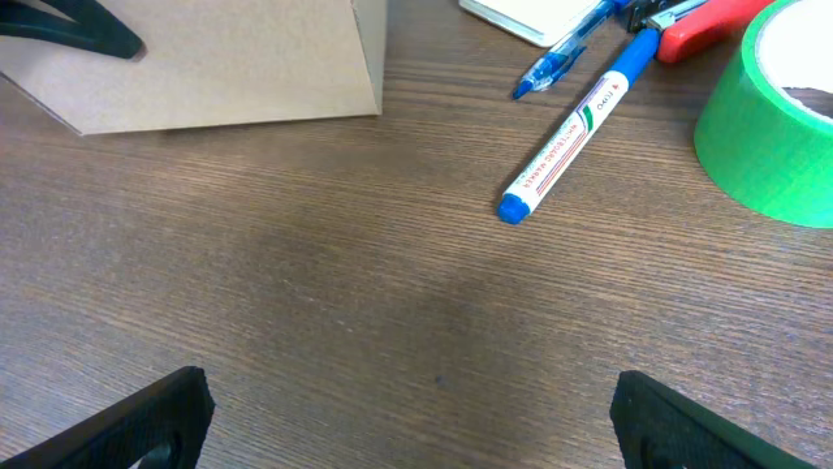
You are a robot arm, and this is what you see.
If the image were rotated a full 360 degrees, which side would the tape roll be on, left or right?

right

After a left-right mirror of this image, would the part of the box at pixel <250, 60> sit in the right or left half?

right

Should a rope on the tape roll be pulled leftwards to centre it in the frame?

yes

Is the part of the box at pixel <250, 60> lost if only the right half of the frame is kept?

yes

